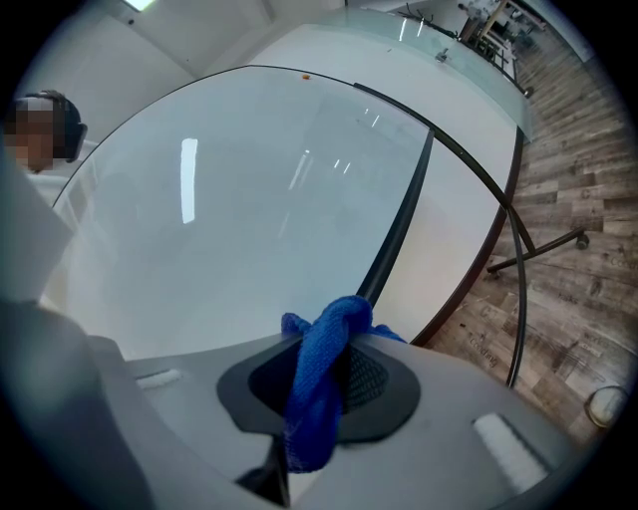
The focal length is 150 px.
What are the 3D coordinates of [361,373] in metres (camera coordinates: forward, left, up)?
(0.067, -0.024, -0.064)

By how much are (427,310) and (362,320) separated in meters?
0.99

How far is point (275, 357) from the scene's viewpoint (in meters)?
0.06

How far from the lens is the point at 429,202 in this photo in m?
0.70

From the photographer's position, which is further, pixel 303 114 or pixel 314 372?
pixel 303 114

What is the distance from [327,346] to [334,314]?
0.02m

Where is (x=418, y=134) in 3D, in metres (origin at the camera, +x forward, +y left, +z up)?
(0.296, -0.274, 0.322)

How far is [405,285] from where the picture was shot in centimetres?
78.3

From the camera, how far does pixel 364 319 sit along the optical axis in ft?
0.31

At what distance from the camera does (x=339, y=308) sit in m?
0.09

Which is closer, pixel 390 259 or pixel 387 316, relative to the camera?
pixel 390 259

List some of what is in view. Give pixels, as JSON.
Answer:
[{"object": "blue cloth", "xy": [317, 398]}]

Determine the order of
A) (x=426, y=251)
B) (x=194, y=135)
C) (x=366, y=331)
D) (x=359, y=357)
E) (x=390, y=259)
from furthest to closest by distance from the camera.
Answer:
(x=426, y=251)
(x=194, y=135)
(x=390, y=259)
(x=366, y=331)
(x=359, y=357)

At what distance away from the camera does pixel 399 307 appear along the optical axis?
805mm

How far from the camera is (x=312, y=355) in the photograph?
0.07 meters

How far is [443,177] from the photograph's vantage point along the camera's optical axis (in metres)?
0.66

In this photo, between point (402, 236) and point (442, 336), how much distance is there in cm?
105.0

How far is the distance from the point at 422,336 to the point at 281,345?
1.12 m
